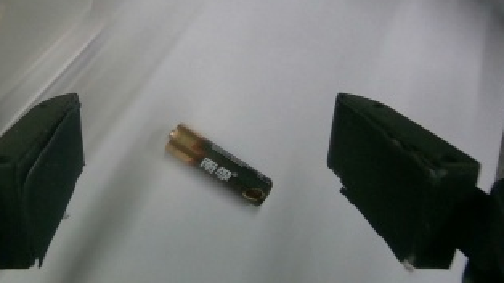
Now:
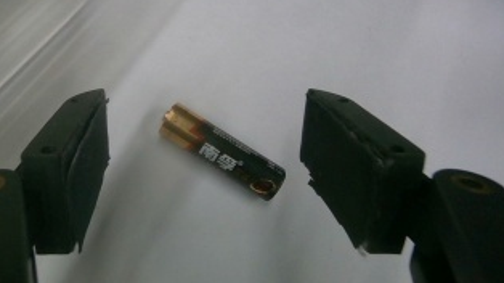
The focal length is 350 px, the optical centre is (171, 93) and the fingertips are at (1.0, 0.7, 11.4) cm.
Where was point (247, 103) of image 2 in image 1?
[240, 122]
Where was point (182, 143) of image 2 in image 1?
[185, 158]
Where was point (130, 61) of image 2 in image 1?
[139, 86]
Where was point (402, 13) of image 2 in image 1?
[371, 43]
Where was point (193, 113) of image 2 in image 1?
[194, 132]
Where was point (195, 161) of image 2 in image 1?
[196, 173]
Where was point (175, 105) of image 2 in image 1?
[179, 125]
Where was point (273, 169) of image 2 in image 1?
[262, 180]
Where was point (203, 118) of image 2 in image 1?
[202, 136]
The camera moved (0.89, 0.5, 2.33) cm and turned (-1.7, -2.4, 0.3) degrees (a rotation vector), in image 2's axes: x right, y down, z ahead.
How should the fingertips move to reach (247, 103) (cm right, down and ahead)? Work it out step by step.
Same point in image 1: (240, 122)
Lens distortion: small
Without the rotation = (240, 122) rotated by (1.7, 2.4, -0.3) degrees = (255, 111)
Parallax in x = 255 - 247 = 8 px, too small to triangulate
Depth by eye: about 15.6 cm
Right of the camera = (x - centre x) * depth / focal length = (247 - 171) * 15.6 / 350 = 3.4 cm
Down from the camera = (y - centre y) * depth / focal length = (103 - 93) * 15.6 / 350 = 0.4 cm
Offset = (right, down, depth) - fingertips = (3.4, 0.4, 15.6) - (1.0, 0.7, 11.4) = (2.4, -0.3, 4.2) cm
Is that point where the fingertips would close? no
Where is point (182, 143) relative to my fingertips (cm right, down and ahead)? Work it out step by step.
Same point in image 1: (185, 158)
Lens distortion: small
Without the rotation = (185, 158) rotated by (1.7, 2.4, -0.3) degrees = (200, 147)
Parallax in x = 200 - 182 = 18 px
Pixels from centre = 200 - 171 = 29 px
Depth = (focal length * move right - pixels from centre * move ahead) / parallax = (350 * 0.89 - 29 * 2.33) / 18 = (311.5 - 67.57) / 18 = 243.93 / 18 = 13.6 cm
Right of the camera = (x - centre x) * depth / focal length = (182 - 171) * 13.6 / 350 = 0.4 cm
Down from the camera = (y - centre y) * depth / focal length = (143 - 93) * 13.6 / 350 = 1.9 cm
Offset = (right, down, depth) - fingertips = (0.4, 1.9, 13.6) - (1.0, 0.7, 11.4) = (-0.6, 1.2, 2.2) cm
Is that point where the fingertips would close? no
